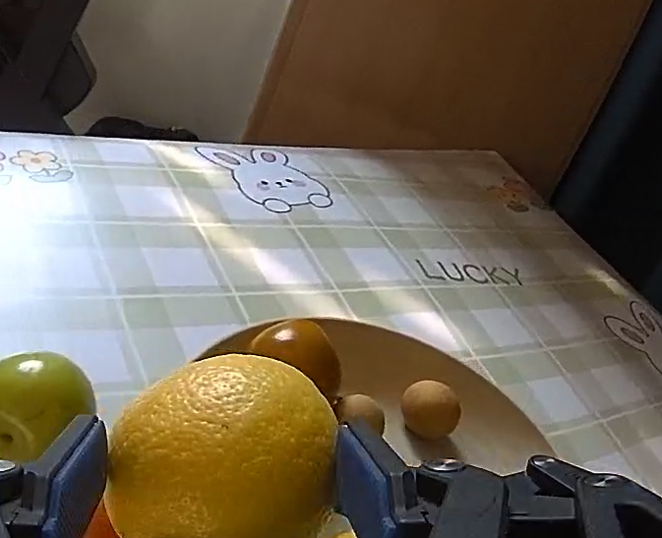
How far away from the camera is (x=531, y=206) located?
2.015 ft

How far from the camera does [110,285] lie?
340mm

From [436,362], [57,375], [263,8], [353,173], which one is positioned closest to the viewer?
[57,375]

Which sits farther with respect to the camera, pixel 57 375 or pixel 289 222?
pixel 289 222

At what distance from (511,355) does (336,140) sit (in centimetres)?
33.3

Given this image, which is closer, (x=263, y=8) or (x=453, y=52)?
(x=453, y=52)

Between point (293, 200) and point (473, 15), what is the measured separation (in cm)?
27.9

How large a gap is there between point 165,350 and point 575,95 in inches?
19.75

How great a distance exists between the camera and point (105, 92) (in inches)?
51.95

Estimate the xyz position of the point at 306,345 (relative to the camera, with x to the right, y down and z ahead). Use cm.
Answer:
(-1.0, 3.0, 29.2)

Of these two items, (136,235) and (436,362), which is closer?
(436,362)

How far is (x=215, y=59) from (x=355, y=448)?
129.5cm

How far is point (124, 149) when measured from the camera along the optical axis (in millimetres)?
448

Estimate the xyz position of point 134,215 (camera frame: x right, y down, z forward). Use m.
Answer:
(-0.107, -0.029, 0.392)

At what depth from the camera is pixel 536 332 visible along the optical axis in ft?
1.470

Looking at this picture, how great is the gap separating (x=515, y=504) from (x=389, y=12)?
57.3cm

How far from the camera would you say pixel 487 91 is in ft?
2.170

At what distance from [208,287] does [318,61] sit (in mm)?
341

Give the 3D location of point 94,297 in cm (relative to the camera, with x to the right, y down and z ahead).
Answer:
(-10.8, 1.3, 32.9)

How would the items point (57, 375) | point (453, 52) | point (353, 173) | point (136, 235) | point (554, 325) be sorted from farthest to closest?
point (453, 52) → point (353, 173) → point (554, 325) → point (136, 235) → point (57, 375)

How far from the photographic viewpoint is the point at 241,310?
362mm

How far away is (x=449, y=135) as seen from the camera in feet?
2.253

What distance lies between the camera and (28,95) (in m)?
0.957
